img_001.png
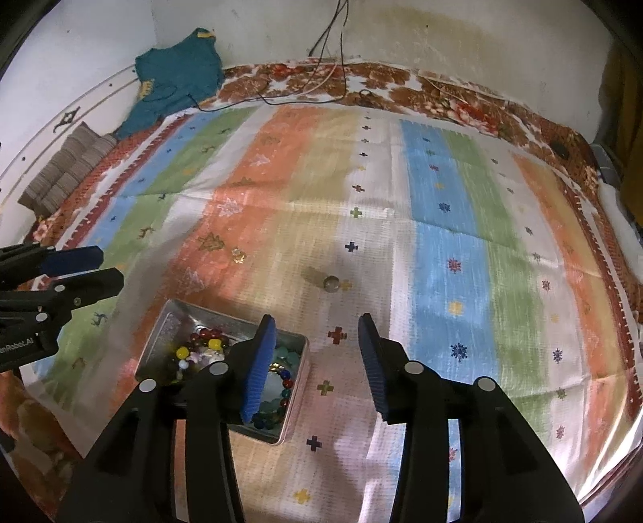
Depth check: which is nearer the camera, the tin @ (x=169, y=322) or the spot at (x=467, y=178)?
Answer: The tin @ (x=169, y=322)
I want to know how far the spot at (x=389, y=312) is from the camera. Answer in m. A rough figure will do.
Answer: 0.26 m
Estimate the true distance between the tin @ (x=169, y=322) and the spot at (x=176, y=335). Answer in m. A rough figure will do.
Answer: 0.02 m
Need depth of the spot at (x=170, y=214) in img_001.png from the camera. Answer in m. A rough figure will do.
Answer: 0.35 m
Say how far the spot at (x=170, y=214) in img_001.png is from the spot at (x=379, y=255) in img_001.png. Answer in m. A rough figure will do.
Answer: 0.33 m
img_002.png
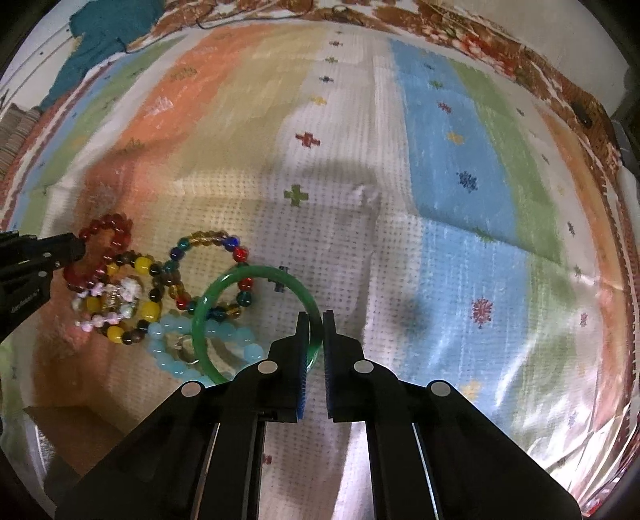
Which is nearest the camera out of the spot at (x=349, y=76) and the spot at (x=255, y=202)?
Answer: The spot at (x=255, y=202)
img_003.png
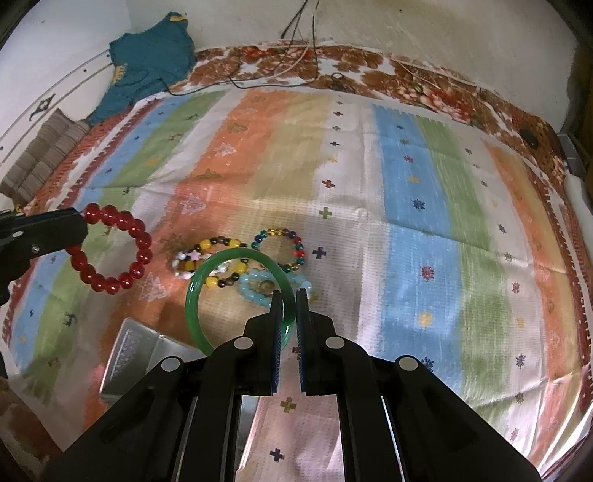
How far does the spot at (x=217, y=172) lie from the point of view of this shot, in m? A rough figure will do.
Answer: 0.35 m
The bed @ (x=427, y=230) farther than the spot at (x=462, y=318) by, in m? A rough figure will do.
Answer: 0.06 m
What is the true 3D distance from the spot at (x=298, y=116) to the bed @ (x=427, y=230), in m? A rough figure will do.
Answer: 0.34 m
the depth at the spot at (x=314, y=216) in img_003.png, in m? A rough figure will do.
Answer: 0.30 m
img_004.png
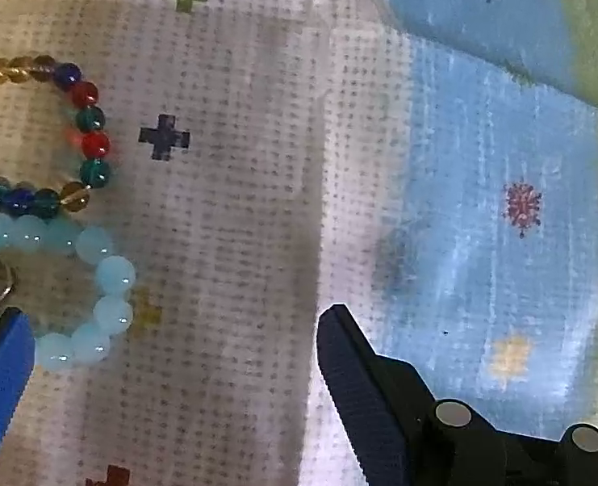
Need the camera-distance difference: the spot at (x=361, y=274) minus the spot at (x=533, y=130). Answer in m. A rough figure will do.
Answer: -0.03 m
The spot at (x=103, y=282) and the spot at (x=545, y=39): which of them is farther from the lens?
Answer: The spot at (x=545, y=39)
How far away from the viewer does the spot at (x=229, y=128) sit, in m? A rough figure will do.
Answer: 0.16 m
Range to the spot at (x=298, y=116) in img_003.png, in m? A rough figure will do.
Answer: 0.44 m
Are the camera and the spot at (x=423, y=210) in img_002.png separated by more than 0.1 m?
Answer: Yes
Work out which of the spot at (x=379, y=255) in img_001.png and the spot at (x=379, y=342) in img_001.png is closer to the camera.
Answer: The spot at (x=379, y=342) in img_001.png
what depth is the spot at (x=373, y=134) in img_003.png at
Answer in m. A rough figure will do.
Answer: 0.41 m
